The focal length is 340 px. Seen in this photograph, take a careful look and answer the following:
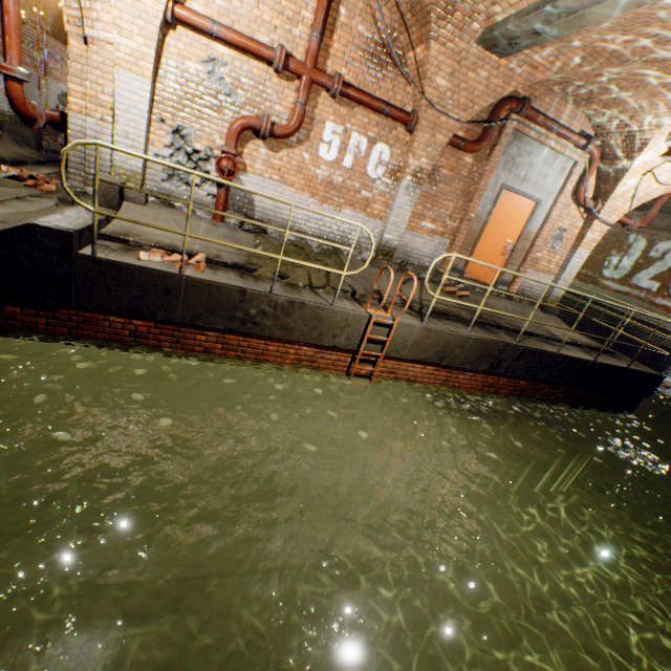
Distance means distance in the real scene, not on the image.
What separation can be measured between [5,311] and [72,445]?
230 centimetres

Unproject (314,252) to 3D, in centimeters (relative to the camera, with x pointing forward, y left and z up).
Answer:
(680, 44, 169)

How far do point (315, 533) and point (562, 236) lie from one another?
9287 millimetres

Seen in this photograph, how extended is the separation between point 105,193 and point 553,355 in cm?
890

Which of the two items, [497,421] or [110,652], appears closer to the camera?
[110,652]

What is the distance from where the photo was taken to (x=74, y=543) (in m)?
5.45

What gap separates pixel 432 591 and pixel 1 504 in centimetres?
789

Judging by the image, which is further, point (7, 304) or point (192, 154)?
point (192, 154)

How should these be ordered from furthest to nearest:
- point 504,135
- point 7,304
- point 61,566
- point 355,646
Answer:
point 504,135 → point 355,646 → point 61,566 → point 7,304

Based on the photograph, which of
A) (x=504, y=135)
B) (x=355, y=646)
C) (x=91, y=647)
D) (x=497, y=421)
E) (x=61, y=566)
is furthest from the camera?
(x=497, y=421)

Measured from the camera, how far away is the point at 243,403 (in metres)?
5.77

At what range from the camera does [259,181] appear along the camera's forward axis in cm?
630

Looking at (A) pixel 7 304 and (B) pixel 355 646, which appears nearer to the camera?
(A) pixel 7 304

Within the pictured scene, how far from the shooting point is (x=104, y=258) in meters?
4.24

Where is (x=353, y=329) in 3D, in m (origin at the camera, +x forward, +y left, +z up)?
(5.59, -0.31, 0.10)

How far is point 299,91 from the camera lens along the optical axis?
572cm

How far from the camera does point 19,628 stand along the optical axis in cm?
464

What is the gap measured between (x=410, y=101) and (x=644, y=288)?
15621 mm

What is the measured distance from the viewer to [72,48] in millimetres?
4938

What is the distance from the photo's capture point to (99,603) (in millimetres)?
5098

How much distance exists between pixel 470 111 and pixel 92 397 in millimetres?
8035

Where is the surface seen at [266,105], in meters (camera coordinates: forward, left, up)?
(5.80, 1.19, 3.98)

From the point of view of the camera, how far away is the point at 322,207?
680 centimetres
